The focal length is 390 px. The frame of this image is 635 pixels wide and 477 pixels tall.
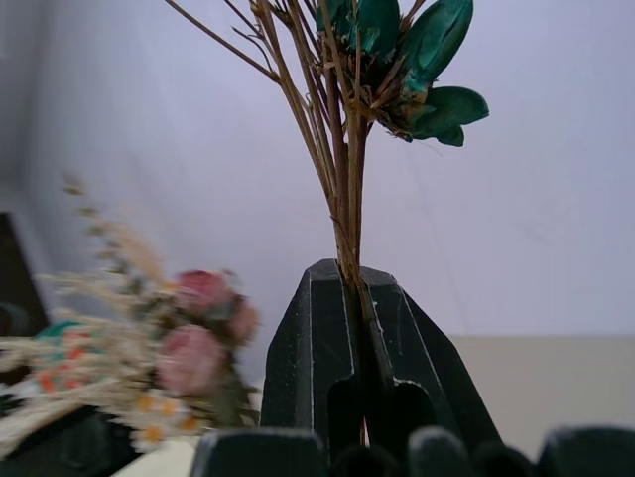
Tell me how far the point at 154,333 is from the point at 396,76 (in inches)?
8.38

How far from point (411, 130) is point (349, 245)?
3.6cm

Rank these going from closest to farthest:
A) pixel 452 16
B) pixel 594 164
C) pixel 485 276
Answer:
pixel 452 16, pixel 594 164, pixel 485 276

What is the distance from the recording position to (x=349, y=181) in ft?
0.288

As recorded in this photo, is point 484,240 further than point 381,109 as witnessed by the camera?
Yes

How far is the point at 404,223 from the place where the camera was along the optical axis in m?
0.739

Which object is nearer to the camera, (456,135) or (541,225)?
(456,135)

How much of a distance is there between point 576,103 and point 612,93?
0.121 ft

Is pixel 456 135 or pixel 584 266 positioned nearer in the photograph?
pixel 456 135

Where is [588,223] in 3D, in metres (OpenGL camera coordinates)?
(0.374, 0.021, -0.523)

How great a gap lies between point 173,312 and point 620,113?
545 mm

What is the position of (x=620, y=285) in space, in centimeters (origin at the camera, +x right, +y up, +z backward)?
(41.5, -6.4, -51.9)

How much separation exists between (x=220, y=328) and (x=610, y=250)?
20.90 inches

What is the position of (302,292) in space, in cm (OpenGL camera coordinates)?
(-0.2, -1.1, -7.7)

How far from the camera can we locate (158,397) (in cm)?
23.0

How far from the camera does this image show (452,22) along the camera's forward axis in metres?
0.092

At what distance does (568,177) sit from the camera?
52.4cm

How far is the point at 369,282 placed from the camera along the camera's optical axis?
7.8cm

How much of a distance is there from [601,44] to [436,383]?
568mm

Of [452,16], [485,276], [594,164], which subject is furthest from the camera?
[485,276]

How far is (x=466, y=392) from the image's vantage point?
0.204 feet

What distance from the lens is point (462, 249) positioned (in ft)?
2.203

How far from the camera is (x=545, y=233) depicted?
56.8 cm
